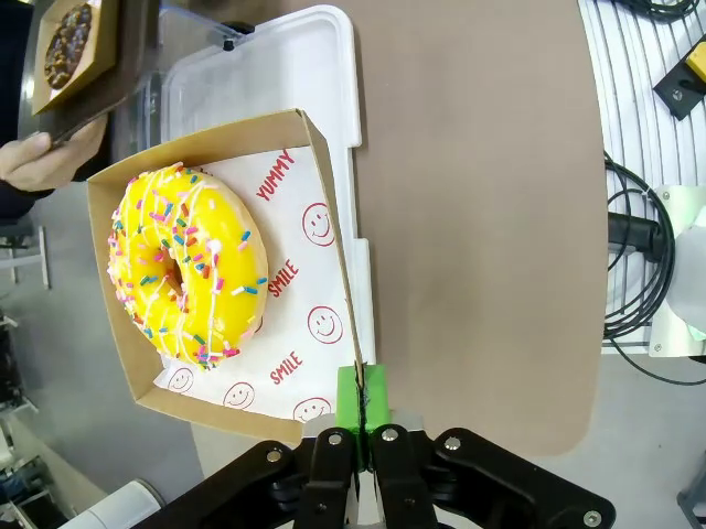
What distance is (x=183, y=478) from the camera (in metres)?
2.112

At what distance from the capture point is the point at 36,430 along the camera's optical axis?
3346 mm

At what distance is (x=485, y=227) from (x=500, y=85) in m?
0.150

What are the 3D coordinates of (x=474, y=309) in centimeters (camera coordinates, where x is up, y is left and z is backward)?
(-4.2, -13.0, -40.9)

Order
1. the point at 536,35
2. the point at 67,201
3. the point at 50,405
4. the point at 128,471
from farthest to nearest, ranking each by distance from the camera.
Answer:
the point at 50,405, the point at 128,471, the point at 67,201, the point at 536,35

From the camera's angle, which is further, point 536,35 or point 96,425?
point 96,425

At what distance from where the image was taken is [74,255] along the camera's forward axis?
2287mm

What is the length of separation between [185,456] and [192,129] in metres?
2.170

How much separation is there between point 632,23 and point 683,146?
19.0cm

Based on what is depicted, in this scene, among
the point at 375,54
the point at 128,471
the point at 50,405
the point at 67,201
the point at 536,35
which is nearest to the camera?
the point at 536,35

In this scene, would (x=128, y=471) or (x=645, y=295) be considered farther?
(x=128, y=471)

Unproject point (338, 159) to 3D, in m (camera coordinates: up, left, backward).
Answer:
(0.124, 0.016, -0.436)

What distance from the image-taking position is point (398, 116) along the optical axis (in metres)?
0.407

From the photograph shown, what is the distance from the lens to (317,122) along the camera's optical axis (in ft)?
1.442

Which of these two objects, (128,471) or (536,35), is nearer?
(536,35)

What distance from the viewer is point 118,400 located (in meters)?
2.294

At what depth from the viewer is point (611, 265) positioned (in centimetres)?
44.2

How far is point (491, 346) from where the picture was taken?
407 millimetres

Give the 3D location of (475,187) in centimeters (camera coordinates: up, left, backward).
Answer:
(8.4, -12.7, -38.9)

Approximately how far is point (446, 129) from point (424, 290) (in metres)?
0.174

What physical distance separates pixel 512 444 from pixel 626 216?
12.55 inches

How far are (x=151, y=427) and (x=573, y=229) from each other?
8.405 feet

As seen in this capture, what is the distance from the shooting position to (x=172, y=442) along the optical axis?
2.096m
